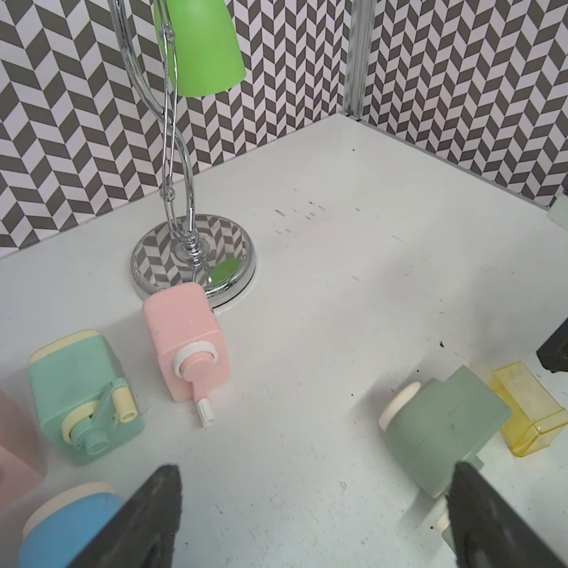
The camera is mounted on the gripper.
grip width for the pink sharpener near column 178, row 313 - 5 cm
